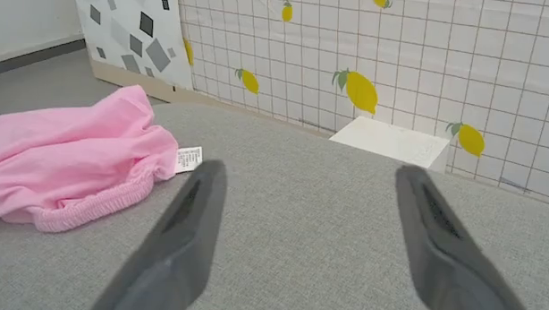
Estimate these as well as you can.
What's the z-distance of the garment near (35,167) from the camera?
Around 365 millimetres.
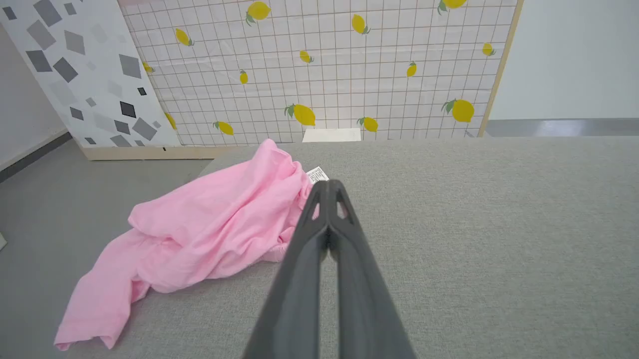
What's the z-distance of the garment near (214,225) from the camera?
Around 227 millimetres.
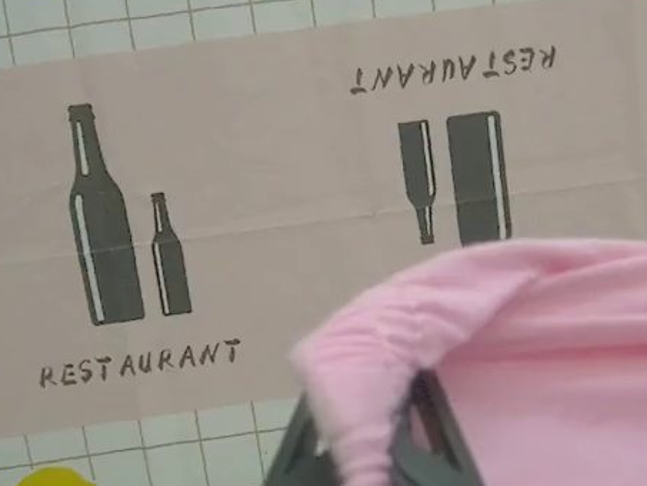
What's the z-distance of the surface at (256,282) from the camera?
Around 597 millimetres.
